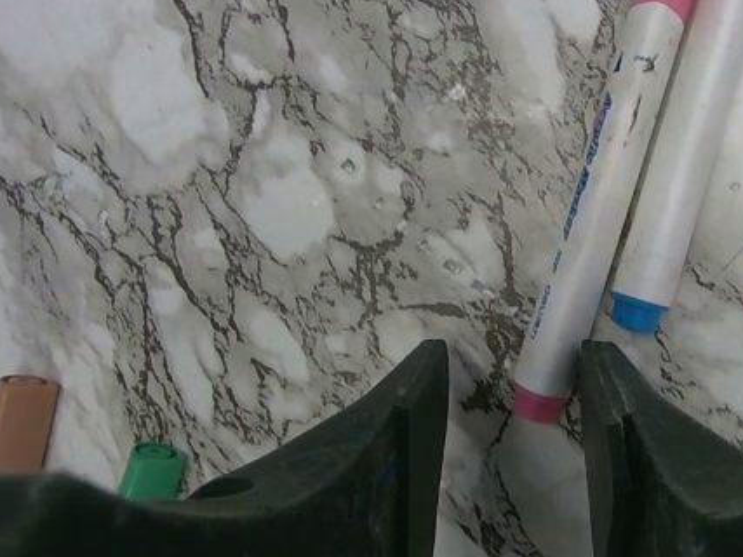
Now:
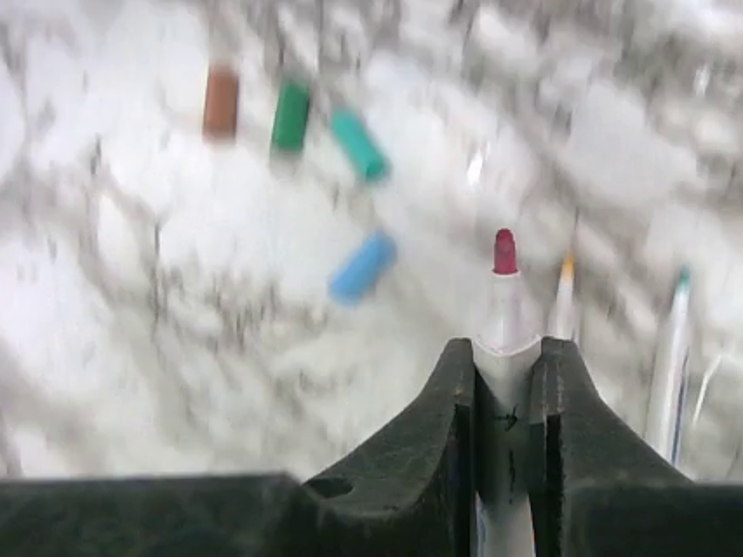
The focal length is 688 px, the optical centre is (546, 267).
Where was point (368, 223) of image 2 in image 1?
out of view
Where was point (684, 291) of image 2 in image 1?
out of view
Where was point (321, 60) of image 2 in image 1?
[216, 403]
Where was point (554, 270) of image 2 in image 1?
out of view
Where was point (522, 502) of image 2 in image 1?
moved
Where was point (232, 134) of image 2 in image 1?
hidden
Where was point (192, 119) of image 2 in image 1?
out of view
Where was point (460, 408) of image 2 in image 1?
on the gripper
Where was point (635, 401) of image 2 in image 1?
out of view
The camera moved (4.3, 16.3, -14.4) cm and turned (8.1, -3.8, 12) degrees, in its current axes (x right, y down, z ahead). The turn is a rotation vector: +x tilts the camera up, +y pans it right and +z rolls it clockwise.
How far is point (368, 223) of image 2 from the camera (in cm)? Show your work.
Match in image 1: out of view, so can't triangulate
Depth ≈ 29.2 cm
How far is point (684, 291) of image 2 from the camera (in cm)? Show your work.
Match in image 1: out of view, so can't triangulate
Depth ≈ 26.0 cm
